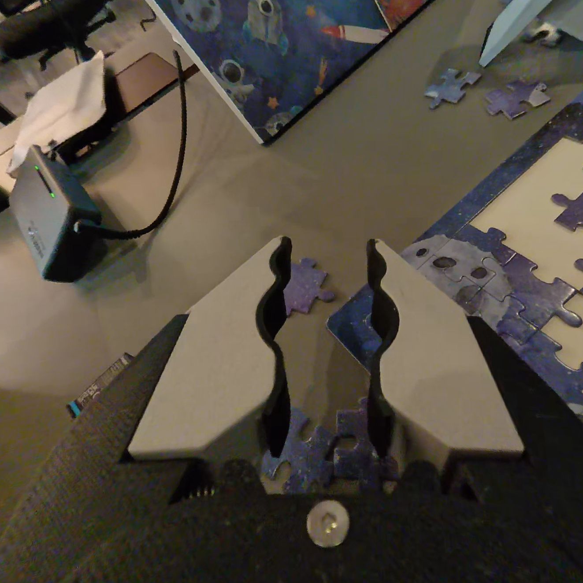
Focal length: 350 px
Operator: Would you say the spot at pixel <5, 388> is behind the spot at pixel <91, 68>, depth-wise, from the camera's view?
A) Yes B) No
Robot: B
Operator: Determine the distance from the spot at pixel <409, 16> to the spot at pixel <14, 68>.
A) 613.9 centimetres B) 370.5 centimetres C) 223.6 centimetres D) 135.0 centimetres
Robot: B
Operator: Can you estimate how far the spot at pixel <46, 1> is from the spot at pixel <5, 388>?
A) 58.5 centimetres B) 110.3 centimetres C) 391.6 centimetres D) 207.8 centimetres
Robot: D
